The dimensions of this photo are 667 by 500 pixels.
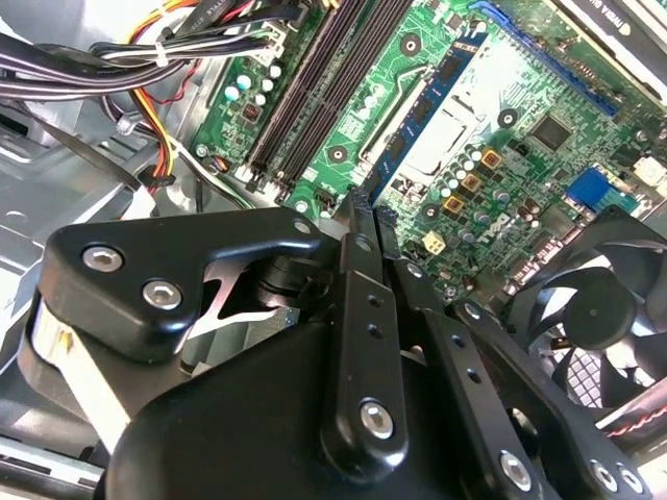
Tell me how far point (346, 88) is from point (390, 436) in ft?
0.697

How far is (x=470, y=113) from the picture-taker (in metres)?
0.243

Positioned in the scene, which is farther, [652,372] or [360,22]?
[360,22]

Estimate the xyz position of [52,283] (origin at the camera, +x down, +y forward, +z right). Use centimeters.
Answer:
(0.6, 6.9, -4.7)

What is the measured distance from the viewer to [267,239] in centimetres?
10.2

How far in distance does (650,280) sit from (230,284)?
0.643 feet

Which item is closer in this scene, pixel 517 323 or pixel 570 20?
pixel 570 20

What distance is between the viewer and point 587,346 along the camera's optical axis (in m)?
0.201

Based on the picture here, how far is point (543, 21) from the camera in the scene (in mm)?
178

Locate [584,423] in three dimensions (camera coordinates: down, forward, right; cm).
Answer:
(3.8, 8.9, 5.5)

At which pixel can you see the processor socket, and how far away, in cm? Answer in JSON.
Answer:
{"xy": [443, 142], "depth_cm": 25.2}

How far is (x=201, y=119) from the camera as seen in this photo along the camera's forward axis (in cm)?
25.4

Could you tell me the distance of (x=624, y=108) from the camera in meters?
0.214

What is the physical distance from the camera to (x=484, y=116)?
0.813 ft

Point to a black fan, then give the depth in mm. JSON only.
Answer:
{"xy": [599, 314], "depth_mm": 201}

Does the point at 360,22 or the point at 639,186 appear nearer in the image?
the point at 360,22

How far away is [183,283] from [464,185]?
22.2 cm

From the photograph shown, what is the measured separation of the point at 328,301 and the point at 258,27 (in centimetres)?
15.8

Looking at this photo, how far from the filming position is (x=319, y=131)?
249 millimetres
